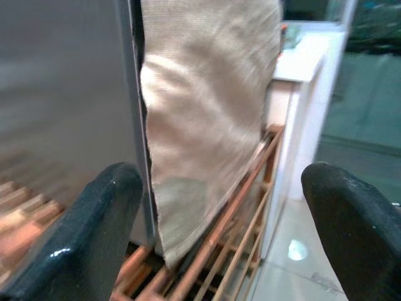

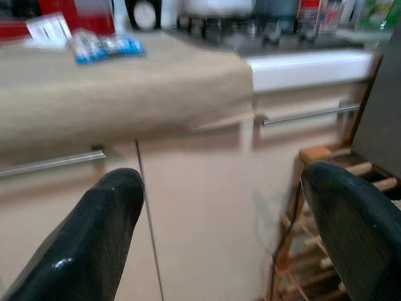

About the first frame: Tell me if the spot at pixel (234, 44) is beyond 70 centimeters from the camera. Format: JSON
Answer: {"result": false}
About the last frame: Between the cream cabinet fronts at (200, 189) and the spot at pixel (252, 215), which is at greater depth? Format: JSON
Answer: {"result": "spot at pixel (252, 215)"}
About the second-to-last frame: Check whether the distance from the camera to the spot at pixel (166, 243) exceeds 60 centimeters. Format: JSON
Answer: {"result": false}
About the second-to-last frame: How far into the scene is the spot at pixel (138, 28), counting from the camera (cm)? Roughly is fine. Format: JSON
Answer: {"result_cm": 20}
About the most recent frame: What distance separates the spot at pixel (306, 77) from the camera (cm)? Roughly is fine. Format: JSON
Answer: {"result_cm": 39}
